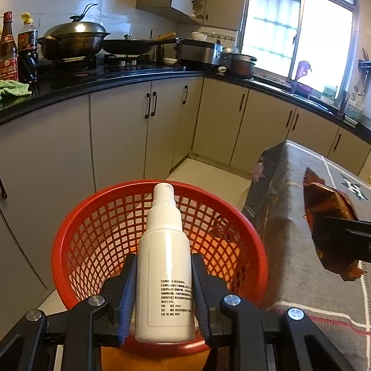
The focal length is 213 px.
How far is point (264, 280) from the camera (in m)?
0.170
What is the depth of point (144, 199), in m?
0.278
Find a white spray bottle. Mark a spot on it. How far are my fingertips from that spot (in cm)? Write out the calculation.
Where the fingertips would meet: pixel (163, 260), depth ≈ 13.1 cm
White spray bottle: pixel (163, 279), depth ≈ 9.6 cm
Ahead = object depth − fingertip depth = 9.6 − 13.1 = -3.5 cm
Right of the fingertips ≈ 0.0 cm
Down from the fingertips ≈ 0.0 cm
Straight-line distance = √(ahead² + right² + down²) = √((-3.5)² + 0.0² + 0.0²) = 3.5 cm
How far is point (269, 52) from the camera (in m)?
1.502
